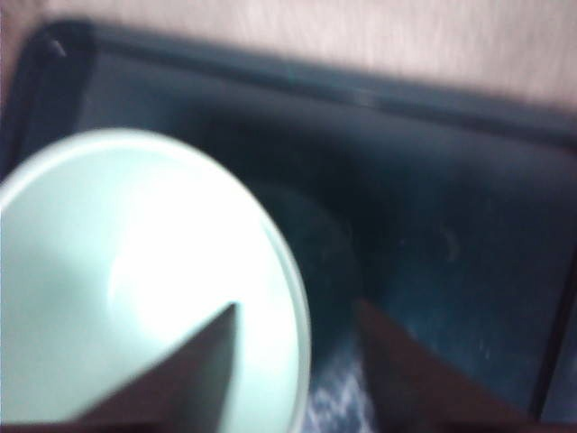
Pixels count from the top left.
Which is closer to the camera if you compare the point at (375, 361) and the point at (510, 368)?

The point at (375, 361).

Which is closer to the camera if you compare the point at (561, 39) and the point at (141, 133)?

The point at (561, 39).

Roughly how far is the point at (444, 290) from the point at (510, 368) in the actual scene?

Roughly 33 millimeters.

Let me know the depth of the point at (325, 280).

Roughly 158 millimeters.

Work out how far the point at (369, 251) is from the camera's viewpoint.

Roughly 154 millimeters.

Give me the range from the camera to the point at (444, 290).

Roughly 147 millimeters.

